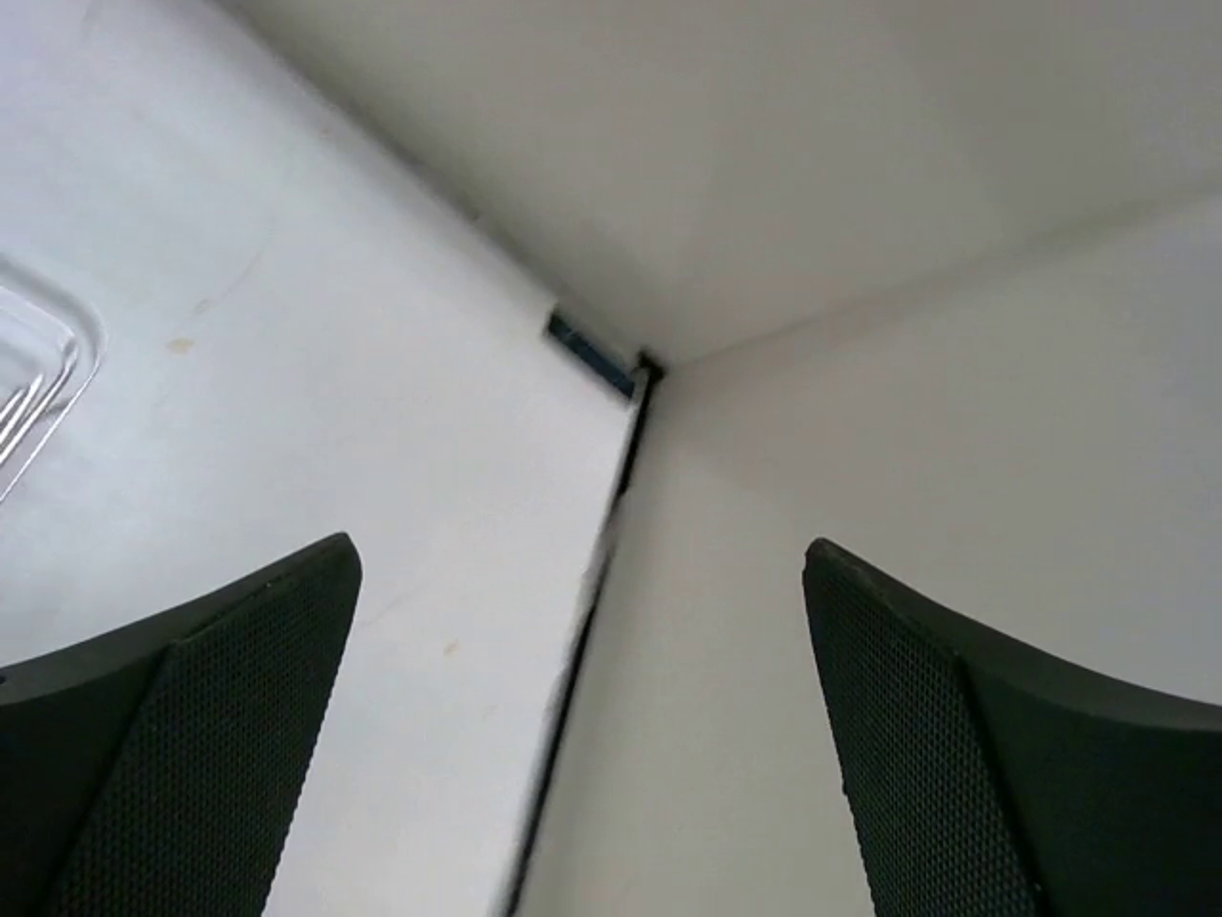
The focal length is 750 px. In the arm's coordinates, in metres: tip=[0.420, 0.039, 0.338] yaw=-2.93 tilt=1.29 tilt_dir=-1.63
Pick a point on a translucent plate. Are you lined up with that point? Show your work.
Translucent plate: pixel (52, 339)
Where the gripper would land, going straight down: (159, 635)
Offset right in the picture ~ -0.072 m
Offset up in the picture ~ 0.140 m
Picture right, in the arm's axes = (cos(yaw), sin(yaw)) = (cos(-2.93), sin(-2.93)) = (-0.978, -0.210)
Picture up, in the arm's axes = (-sin(yaw), cos(yaw)) = (0.210, -0.978)
Move = offset right * picture right + offset up * picture up = -0.072 * (-0.978, -0.210) + 0.140 * (0.210, -0.978) = (0.100, -0.122) m
Target = tip + move = (0.420, 0.039) + (0.100, -0.122) = (0.520, -0.083) m
Length of the move = sqrt(0.100**2 + (-0.122)**2) = 0.158 m
Lined up (within 0.02 m)? 0.158 >= 0.02, so no
